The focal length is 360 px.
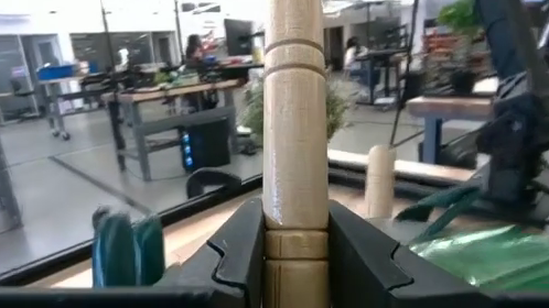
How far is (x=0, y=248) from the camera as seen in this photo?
7.483 ft

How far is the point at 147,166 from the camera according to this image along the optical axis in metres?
3.410

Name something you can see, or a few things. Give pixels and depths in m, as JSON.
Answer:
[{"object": "wooden tool handle", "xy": [294, 145], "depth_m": 0.090}]

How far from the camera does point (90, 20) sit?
13.579 feet

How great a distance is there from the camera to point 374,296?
6.8 cm

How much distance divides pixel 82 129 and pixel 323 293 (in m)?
4.984

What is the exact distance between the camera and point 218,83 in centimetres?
357.7

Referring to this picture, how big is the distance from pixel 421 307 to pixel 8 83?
5122 millimetres

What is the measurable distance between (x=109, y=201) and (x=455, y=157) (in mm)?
2610

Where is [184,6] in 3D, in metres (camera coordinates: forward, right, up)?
(4.337, -1.101, 1.815)

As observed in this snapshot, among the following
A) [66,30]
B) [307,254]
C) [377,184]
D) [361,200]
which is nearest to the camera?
[307,254]

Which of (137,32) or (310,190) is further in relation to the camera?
(137,32)

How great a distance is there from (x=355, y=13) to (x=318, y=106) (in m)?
5.084

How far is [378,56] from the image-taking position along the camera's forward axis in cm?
483.2

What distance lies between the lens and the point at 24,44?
4.023m

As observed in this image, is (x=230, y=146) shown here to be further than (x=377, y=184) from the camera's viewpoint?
Yes

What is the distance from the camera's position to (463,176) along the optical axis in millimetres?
624

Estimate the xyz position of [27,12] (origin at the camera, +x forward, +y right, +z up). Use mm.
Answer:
(3922, -2806, 1608)
